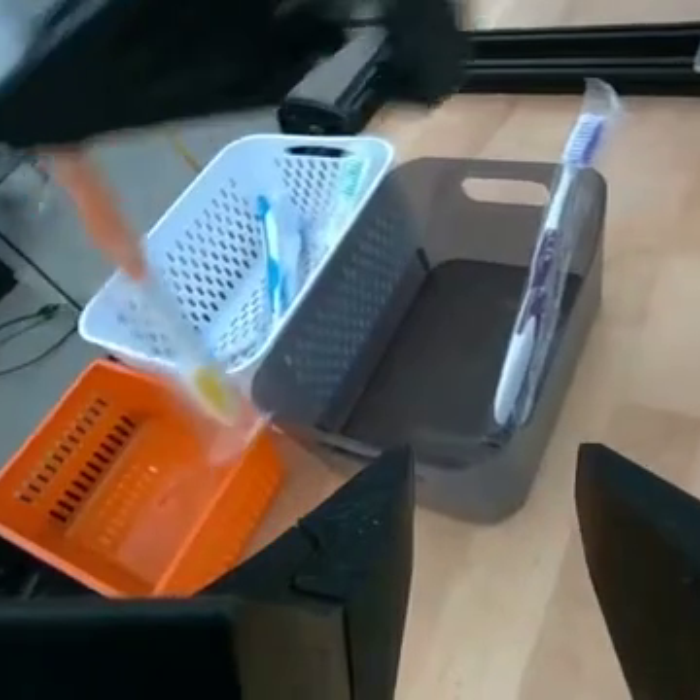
**Ignoring left and right, is the orange bin located at (109, 498) up or down from the grey bin located at (378, 372) in the picture?
A) down
B) up**
A)

**Can you say whether the grey bin located at (378, 372) must move left to come in line with the gripper, which is not moving?
A) No
B) Yes**
A)

**Versus the grey bin located at (378, 372), is the orange bin located at (109, 498) further right or further left in the image?
A) right
B) left**
B)

**Does a forward move of 16 centimeters take the gripper's fingertips past the orange bin located at (109, 498)?
A) No
B) Yes**
A)

